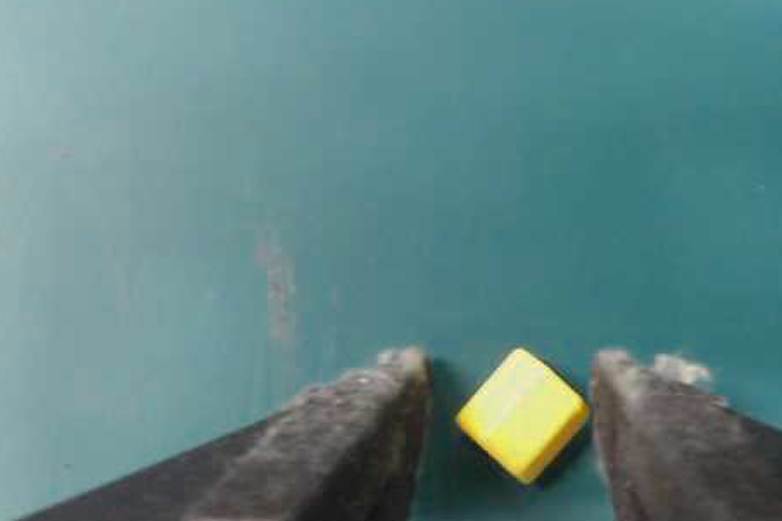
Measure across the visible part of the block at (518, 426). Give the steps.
Physical size ≈ 1.4 cm
Opposite edges: (489, 460), (563, 375)
Size in pixels = √((563 − 489)² + (460 − 375)²) = 113 px
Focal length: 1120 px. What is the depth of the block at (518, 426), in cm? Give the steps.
Depth = focal length × physical size ÷ size in pixels = 1120 × 1.4 ÷ 113 = 13.9 cm
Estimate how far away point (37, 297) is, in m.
0.143
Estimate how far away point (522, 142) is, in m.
0.154
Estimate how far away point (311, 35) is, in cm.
14.7
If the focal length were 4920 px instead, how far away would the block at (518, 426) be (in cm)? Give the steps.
Depth = focal length × physical size ÷ size in pixels = 4920 × 1.4 ÷ 113 = 61.0 cm
